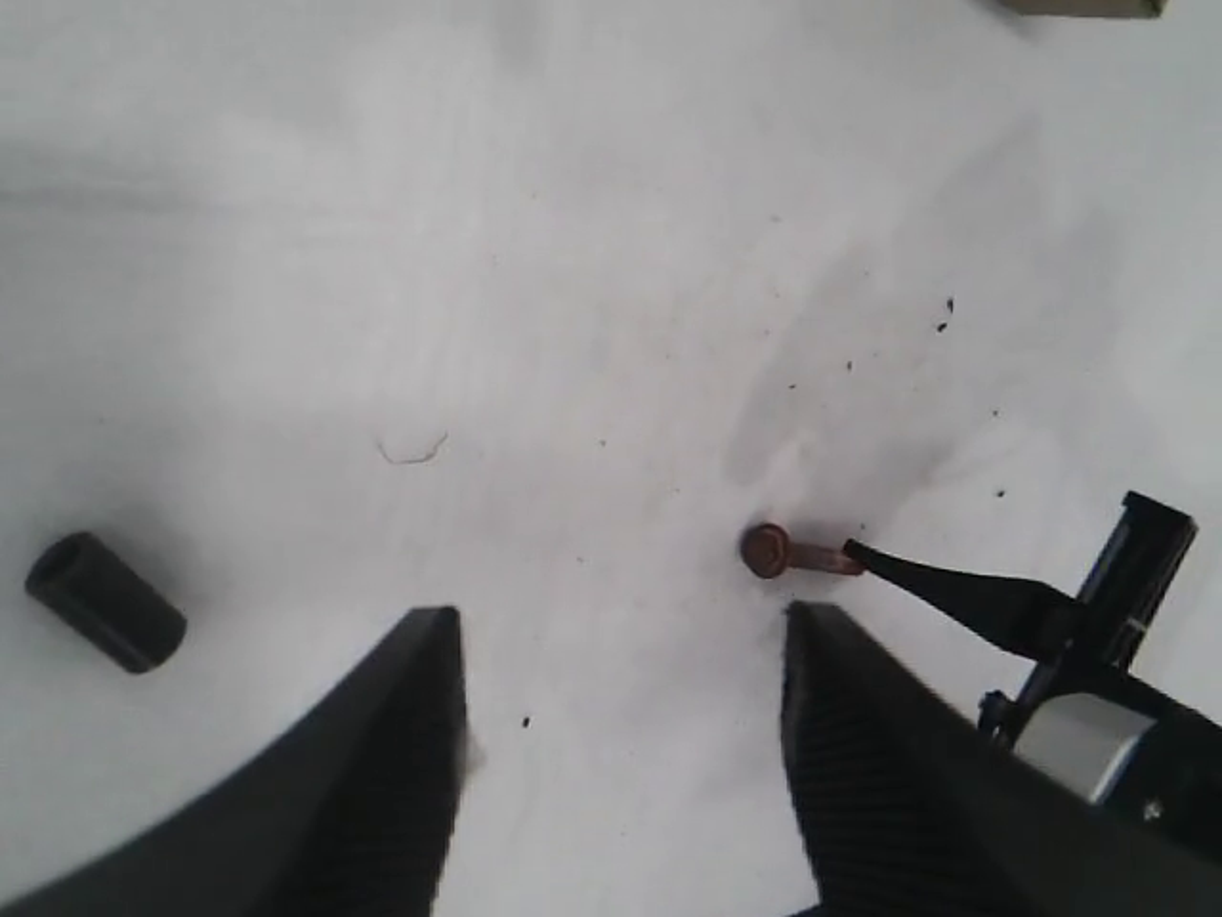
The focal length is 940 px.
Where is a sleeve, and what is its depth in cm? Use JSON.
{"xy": [105, 602], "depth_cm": 22.6}
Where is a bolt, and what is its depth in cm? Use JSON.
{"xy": [783, 551], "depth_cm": 36.2}
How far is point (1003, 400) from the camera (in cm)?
43.7
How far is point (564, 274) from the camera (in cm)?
28.3
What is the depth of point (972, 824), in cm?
7.0
